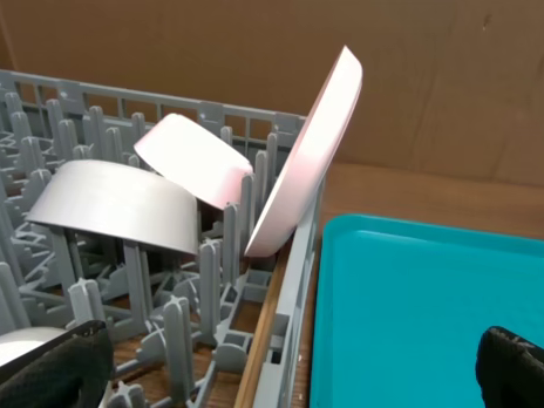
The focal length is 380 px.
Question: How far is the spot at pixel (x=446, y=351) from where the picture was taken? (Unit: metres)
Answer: Somewhere near 0.295 m.

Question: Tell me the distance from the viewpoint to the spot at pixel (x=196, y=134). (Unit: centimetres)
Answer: The spot at pixel (x=196, y=134) sits about 34.9 cm away.

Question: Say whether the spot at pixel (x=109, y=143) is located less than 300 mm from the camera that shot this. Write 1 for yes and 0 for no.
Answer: 0

